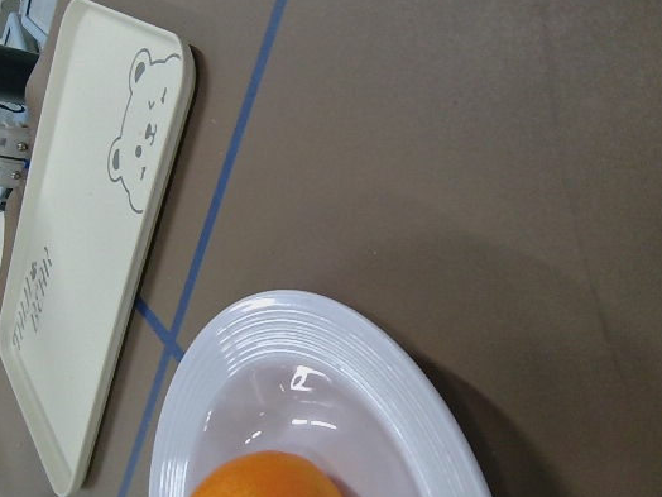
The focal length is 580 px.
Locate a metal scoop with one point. There isn't a metal scoop in this view.
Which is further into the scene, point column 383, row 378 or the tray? It would be the tray.
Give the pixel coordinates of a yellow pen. I don't see a yellow pen.
